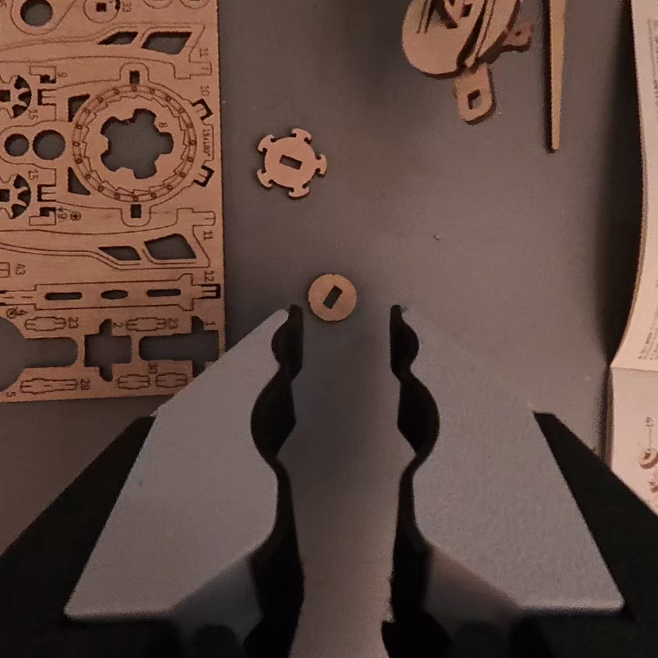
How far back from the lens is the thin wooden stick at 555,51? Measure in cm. 18.2 centimetres, roughly.
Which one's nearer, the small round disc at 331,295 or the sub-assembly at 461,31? That's the sub-assembly.
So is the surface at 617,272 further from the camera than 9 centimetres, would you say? yes
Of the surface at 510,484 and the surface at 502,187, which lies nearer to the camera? The surface at 510,484 is in front.
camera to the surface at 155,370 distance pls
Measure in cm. Depth: 16.6 centimetres.
